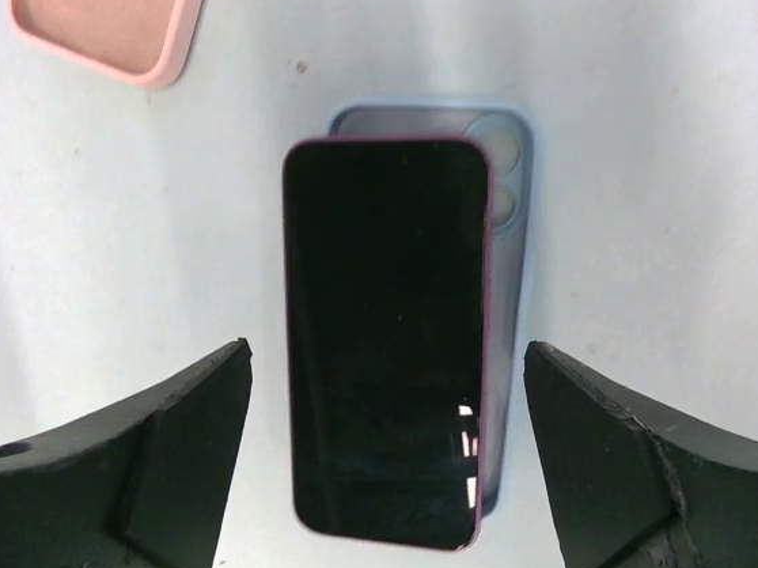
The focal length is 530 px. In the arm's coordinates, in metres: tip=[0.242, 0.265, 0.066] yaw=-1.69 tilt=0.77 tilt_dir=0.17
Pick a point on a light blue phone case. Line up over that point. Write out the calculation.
Light blue phone case: at (507, 238)
Where the gripper would land: (415, 330)
Offset right in the picture ≈ 0.029 m
Offset up in the picture ≈ 0.030 m
Picture right, in the arm's axes = (cos(yaw), sin(yaw)) = (cos(-1.69), sin(-1.69)) = (-0.119, -0.993)
Picture up, in the arm's axes = (-sin(yaw), cos(yaw)) = (0.993, -0.119)
Move = offset right * picture right + offset up * picture up = 0.029 * (-0.119, -0.993) + 0.030 * (0.993, -0.119) = (0.026, -0.032) m
New position = tip + move = (0.242, 0.265) + (0.026, -0.032) = (0.268, 0.233) m
Distance to move = sqrt(0.026^2 + (-0.032)^2) = 0.041 m
Already lined up (within 0.02 m)? 0.041 >= 0.02, so no
